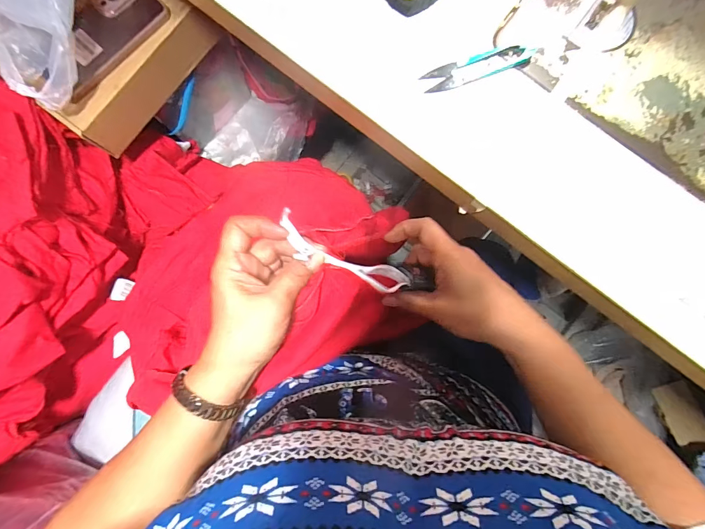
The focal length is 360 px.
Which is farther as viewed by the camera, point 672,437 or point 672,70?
point 672,437

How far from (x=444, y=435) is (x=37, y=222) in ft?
1.49

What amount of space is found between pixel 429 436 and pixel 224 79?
24.60 inches

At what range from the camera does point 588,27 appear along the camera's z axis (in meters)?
0.33

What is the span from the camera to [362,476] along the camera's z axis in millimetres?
206

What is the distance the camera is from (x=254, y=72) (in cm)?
55.6

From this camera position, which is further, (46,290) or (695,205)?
(46,290)

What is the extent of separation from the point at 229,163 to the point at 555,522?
684 millimetres

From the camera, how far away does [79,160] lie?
0.48 metres

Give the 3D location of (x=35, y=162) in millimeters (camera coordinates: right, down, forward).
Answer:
(-356, -115, 405)

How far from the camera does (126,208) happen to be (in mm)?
535

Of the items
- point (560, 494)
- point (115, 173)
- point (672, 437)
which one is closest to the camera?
point (560, 494)

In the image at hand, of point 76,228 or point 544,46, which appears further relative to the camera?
point 76,228

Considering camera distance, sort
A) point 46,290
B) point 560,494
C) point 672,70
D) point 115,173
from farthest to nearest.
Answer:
1. point 115,173
2. point 46,290
3. point 672,70
4. point 560,494

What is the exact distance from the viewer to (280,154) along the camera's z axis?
67.2cm

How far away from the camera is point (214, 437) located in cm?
28.1

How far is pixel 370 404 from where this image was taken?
12.86 inches

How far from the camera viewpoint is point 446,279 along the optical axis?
30.3 cm

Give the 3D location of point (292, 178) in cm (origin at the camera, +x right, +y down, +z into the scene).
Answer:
(-8.3, -12.0, 49.9)

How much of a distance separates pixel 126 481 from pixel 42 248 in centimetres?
28.3

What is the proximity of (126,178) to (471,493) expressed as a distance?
575mm

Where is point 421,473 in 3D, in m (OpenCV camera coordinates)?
(0.043, 0.130, 0.223)

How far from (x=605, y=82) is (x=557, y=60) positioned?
0.153ft
